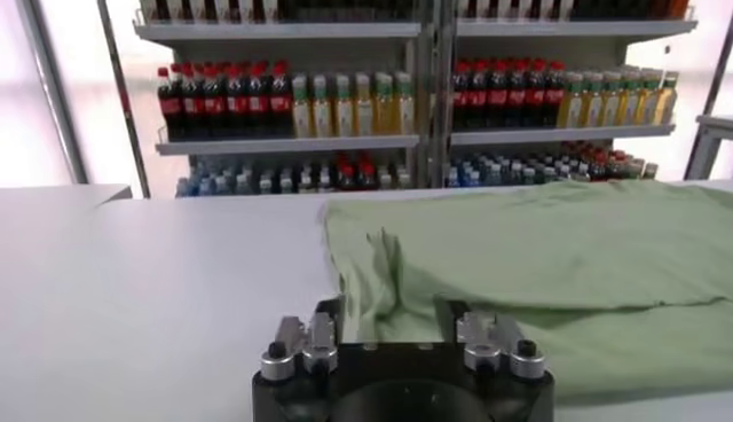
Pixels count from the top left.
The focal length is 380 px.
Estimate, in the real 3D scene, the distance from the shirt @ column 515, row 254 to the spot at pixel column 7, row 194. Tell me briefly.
approx 0.705m
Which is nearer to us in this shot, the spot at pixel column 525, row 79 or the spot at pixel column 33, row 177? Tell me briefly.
The spot at pixel column 525, row 79 is the nearer one.
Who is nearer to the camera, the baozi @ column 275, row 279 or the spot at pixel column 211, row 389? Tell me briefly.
This photo doesn't show any baozi.
